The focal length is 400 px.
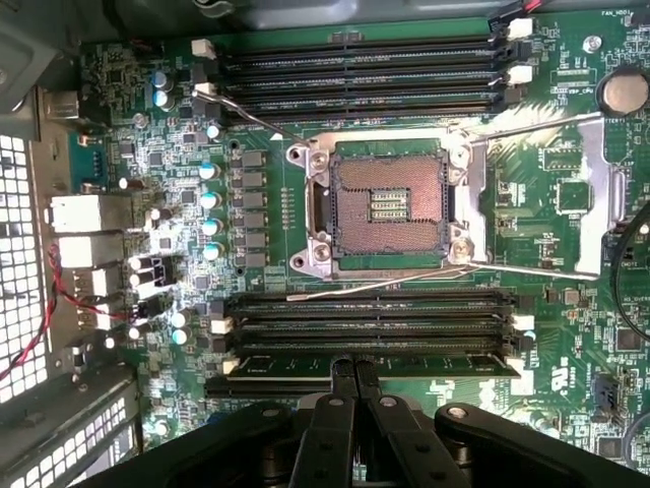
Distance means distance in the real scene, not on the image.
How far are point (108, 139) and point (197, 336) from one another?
0.384 feet

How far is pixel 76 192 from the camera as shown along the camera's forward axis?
206 millimetres

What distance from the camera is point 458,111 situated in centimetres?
19.6

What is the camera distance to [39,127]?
0.607ft

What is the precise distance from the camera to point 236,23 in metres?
0.199

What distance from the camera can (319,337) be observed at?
21.2 centimetres

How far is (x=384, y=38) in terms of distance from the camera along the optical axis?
19.7cm

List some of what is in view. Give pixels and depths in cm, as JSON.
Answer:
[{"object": "ram", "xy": [427, 362], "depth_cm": 19.3}, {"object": "empty processor socket", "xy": [386, 203], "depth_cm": 20.4}]

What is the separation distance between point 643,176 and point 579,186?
0.100 feet

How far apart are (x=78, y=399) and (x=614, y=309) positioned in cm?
26.9

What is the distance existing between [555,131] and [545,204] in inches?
1.42

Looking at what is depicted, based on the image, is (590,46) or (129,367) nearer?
(590,46)

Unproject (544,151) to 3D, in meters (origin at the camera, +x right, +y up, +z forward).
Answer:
(0.109, 0.048, 0.197)

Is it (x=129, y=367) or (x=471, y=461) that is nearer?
(x=471, y=461)

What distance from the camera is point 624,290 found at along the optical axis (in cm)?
19.9

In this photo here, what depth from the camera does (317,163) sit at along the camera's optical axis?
0.200 metres

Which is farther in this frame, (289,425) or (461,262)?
(461,262)

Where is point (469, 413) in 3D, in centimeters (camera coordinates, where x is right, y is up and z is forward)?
(3.6, -4.1, 10.0)
